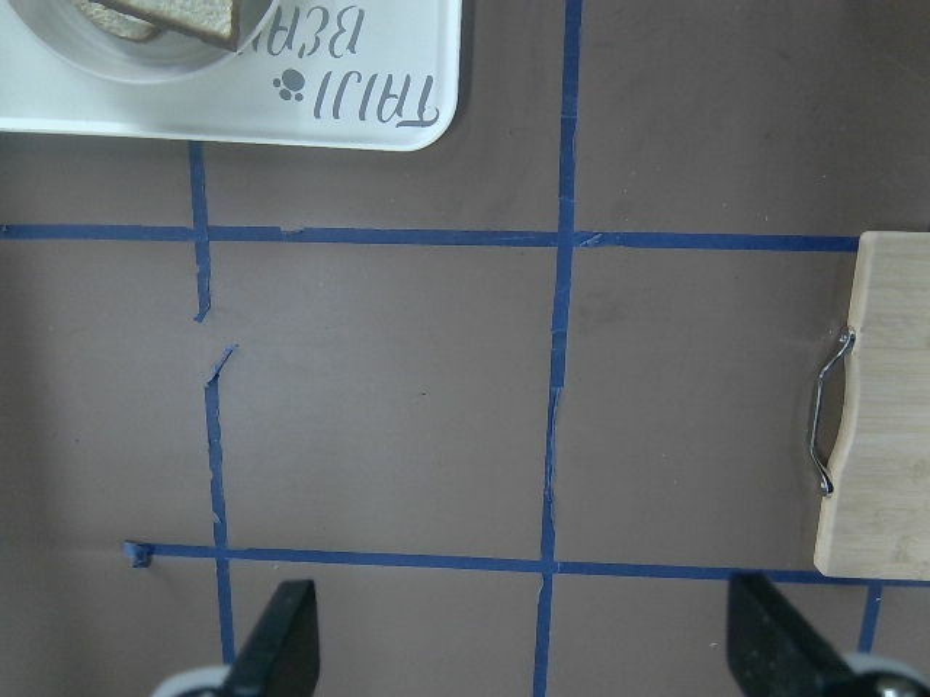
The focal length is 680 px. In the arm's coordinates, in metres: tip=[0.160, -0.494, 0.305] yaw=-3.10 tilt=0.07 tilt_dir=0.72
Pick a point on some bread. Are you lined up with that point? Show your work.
Bread: pixel (221, 29)
Where the gripper would land: (511, 363)
Offset right in the image: about -0.160 m
Offset up in the image: about 0.204 m
Image right, in the arm's axes = (cos(yaw), sin(yaw)) = (cos(-3.10), sin(-3.10)) = (-0.999, -0.042)
Image up, in the arm's axes = (-sin(yaw), cos(yaw)) = (0.042, -0.999)
Move = offset right * image right + offset up * image up = -0.160 * (-0.999, -0.042) + 0.204 * (0.042, -0.999) = (0.168, -0.197) m
Goal = tip + move = (0.160, -0.494) + (0.168, -0.197) = (0.328, -0.691) m
Distance to move = sqrt(0.168^2 + (-0.197)^2) = 0.259 m
Lined up (within 0.02 m)? 0.259 >= 0.02, so no
